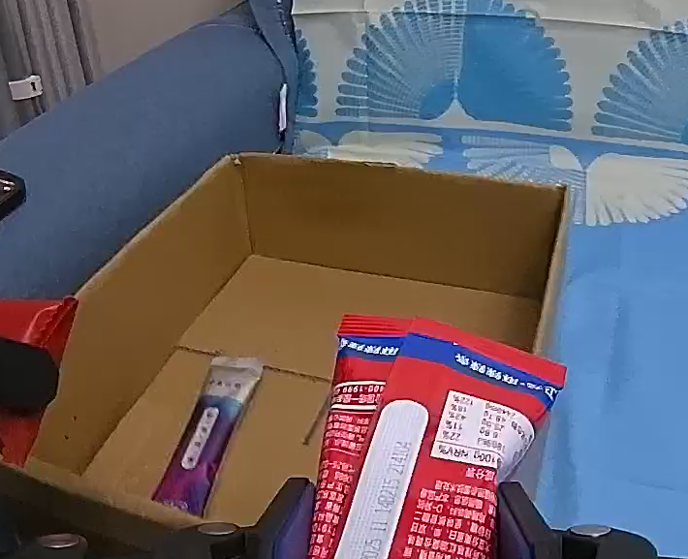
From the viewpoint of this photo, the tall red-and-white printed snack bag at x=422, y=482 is 13.4 cm away.
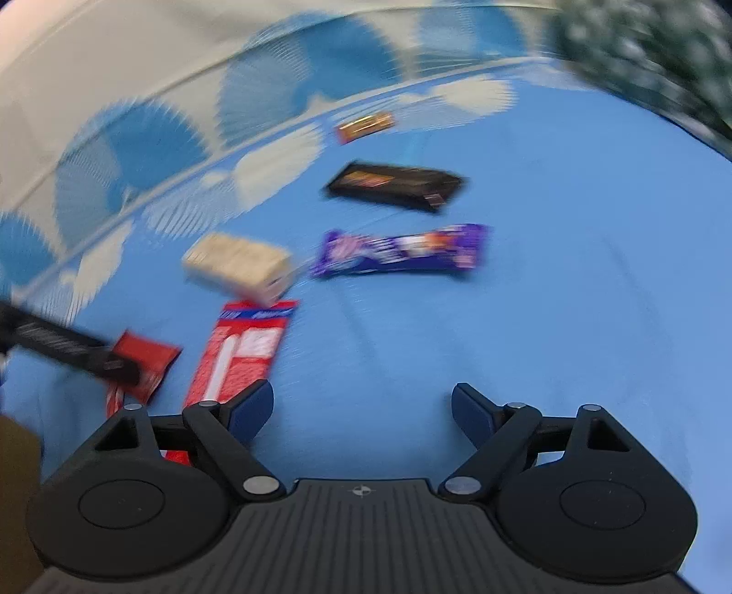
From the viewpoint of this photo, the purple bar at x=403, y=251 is 21.3 cm away.
